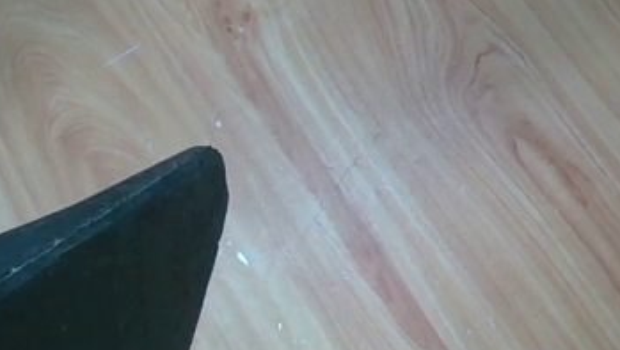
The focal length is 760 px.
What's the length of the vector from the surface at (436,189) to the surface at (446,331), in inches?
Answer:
Just about 2.6 in.
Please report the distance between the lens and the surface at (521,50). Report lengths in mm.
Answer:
It's 359 mm away.
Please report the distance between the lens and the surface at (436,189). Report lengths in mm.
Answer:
Maybe 370 mm.
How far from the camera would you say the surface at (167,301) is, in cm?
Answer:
13.4 cm or so.
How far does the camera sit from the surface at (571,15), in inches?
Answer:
Roughly 13.8 in.
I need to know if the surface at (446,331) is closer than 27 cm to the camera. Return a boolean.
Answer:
false
